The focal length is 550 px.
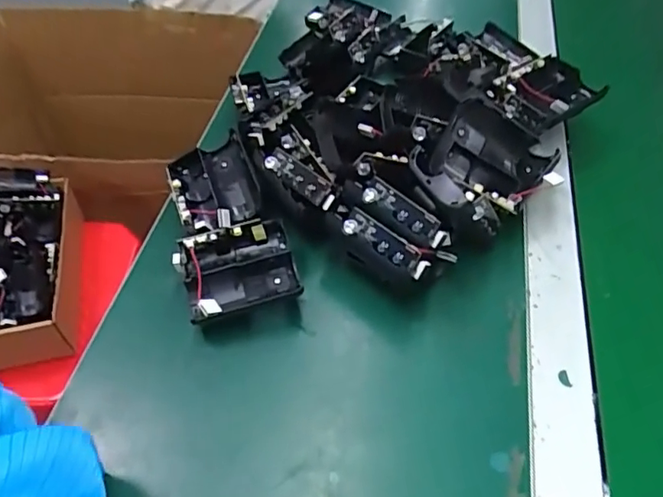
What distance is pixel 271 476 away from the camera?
330 mm

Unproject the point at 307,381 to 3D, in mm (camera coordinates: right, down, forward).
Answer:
(-15, 88, 366)

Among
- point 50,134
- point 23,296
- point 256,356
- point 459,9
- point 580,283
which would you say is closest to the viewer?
point 256,356

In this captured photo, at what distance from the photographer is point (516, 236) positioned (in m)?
0.43

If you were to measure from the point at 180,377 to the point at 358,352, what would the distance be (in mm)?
119

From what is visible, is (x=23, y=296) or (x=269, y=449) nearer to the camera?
(x=269, y=449)

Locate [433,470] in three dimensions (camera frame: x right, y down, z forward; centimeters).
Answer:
(6.2, 13.4, 33.0)

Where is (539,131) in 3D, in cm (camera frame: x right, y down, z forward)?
(18.0, -10.2, 47.1)

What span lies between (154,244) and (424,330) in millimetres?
211

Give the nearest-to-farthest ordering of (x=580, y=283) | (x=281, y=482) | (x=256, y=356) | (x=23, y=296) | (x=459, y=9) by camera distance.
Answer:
1. (x=281, y=482)
2. (x=256, y=356)
3. (x=580, y=283)
4. (x=23, y=296)
5. (x=459, y=9)

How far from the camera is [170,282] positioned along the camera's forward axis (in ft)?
1.34

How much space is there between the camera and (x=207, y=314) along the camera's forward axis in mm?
375

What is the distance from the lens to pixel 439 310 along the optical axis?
38.8 cm

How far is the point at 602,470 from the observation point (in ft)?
1.09

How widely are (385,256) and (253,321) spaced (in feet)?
0.33

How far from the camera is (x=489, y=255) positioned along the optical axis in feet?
1.38

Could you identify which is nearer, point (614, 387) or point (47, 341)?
point (614, 387)

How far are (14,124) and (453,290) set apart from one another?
1.25m

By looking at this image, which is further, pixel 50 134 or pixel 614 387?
pixel 50 134

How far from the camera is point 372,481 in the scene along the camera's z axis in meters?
0.33

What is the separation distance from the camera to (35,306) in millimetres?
636

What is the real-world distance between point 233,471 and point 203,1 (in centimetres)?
84.6

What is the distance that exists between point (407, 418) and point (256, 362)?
0.348 feet
